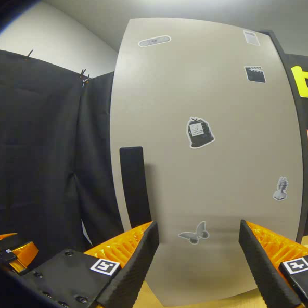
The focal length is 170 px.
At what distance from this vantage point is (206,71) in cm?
27.3

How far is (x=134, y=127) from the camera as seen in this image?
0.304 metres

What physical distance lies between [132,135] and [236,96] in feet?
0.671

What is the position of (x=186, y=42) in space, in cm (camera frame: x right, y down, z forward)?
(5.0, -28.3, 28.9)

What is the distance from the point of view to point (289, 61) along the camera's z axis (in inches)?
25.86

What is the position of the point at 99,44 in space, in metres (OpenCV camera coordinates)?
(-0.975, -1.819, 1.916)

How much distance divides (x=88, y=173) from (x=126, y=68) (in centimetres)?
83.1

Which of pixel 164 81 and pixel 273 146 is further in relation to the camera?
pixel 164 81

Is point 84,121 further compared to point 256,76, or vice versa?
point 84,121

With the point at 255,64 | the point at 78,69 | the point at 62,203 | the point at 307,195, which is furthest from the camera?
the point at 78,69

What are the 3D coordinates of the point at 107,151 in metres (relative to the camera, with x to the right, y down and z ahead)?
(-0.279, -0.015, 0.978)

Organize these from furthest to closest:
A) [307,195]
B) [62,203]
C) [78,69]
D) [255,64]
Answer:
[78,69] > [62,203] > [255,64] > [307,195]

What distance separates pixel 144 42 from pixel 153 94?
178mm

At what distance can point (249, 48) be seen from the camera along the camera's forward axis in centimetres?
25.2

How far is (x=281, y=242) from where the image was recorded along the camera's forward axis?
78 millimetres

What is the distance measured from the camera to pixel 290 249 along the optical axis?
0.065m

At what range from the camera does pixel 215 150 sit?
0.262 meters

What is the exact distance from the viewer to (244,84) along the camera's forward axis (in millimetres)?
252

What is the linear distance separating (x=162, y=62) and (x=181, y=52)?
50mm

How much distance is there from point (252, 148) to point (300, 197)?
0.153 metres

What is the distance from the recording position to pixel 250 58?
251 mm

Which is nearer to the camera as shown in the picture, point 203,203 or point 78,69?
point 203,203

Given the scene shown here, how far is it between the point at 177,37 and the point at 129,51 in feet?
0.385
